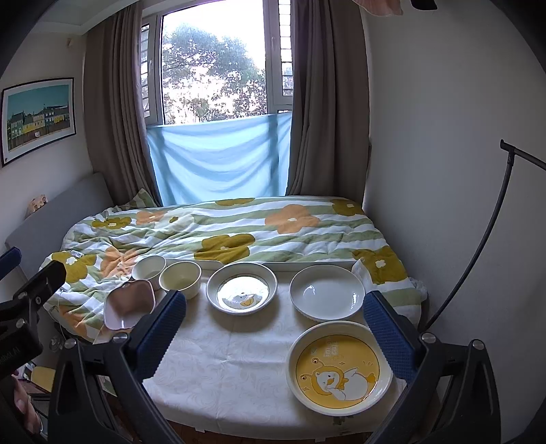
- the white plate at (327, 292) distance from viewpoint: 19.1 in
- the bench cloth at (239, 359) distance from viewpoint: 13.6 in
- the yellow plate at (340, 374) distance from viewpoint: 11.8 in
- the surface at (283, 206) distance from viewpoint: 49.6 in
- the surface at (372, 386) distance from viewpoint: 10.5 in
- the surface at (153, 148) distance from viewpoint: 54.4 in
